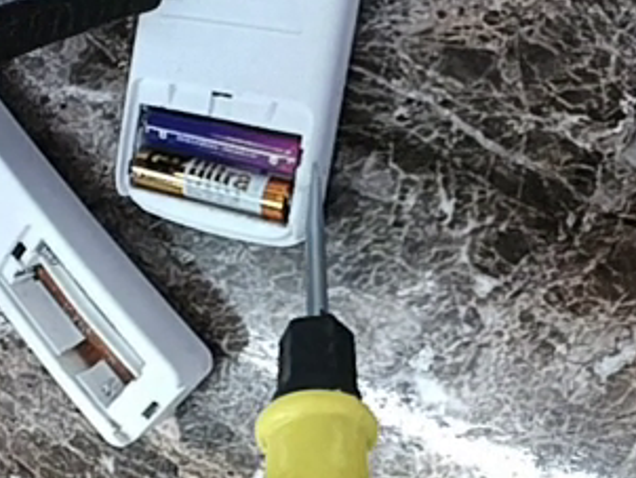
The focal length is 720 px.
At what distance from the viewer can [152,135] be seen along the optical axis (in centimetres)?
17.7

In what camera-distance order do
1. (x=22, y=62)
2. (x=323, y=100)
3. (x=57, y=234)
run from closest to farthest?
(x=323, y=100), (x=57, y=234), (x=22, y=62)

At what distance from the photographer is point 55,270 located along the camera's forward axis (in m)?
0.195

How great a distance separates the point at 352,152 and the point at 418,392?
6.2cm

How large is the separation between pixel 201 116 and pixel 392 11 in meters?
0.053

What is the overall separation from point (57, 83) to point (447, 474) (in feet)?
0.511

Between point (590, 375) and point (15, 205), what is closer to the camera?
point (590, 375)

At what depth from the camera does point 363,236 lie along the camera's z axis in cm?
17.8

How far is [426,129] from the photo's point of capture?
169mm

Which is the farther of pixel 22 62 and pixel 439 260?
pixel 22 62

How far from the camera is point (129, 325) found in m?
0.178

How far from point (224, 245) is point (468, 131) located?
7.0 centimetres

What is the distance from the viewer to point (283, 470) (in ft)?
0.323

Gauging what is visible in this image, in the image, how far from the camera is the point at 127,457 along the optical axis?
0.696 feet

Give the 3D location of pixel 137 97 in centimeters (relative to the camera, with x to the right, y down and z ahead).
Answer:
(-4.5, -3.5, 17.5)

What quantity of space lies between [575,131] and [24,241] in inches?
5.78

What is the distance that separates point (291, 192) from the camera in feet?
0.552

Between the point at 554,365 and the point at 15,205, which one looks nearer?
the point at 554,365

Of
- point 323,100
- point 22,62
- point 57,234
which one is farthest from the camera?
point 22,62

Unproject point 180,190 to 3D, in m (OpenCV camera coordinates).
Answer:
(-0.034, -0.012, 0.176)

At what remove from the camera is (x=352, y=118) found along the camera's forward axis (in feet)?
0.572

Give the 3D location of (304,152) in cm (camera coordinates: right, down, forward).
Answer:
(-0.3, -2.0, 16.5)

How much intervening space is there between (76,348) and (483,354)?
11.1cm
